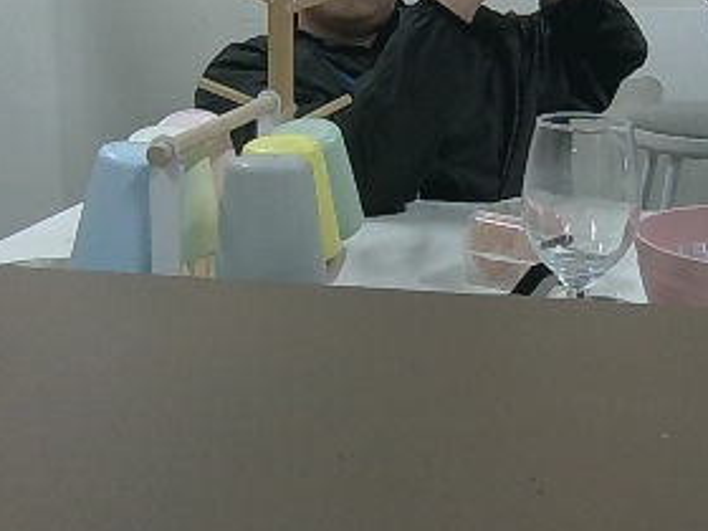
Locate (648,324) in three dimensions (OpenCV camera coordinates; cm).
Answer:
(16.0, 3.3, 63.0)

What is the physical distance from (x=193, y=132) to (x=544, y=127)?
239 millimetres

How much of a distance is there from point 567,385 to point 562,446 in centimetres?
6.7

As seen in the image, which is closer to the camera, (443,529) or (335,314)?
(443,529)

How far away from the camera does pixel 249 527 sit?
0.430 meters

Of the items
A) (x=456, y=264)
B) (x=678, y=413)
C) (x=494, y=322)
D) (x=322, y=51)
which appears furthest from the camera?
(x=322, y=51)

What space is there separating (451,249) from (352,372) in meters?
0.620

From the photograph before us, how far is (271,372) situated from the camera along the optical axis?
572mm

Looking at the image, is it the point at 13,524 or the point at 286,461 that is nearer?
the point at 13,524

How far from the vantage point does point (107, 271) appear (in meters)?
0.737

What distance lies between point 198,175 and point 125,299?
155mm

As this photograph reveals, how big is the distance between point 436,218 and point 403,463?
33.33 inches

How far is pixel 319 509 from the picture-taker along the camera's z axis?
17.34 inches

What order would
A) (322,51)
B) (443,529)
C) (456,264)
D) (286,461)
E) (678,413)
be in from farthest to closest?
(322,51)
(456,264)
(678,413)
(286,461)
(443,529)

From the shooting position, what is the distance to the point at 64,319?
0.654 meters

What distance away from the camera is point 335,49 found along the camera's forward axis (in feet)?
4.885

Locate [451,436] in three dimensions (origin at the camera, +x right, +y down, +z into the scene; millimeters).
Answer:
(41, 72, 501)

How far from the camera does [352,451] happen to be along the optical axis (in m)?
0.487

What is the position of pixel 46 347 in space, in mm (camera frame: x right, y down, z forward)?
(-153, 41, 612)

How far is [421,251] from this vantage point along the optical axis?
1.169 meters

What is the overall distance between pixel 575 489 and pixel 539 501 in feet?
0.056

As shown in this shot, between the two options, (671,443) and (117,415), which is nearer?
(671,443)

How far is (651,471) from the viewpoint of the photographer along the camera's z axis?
461mm
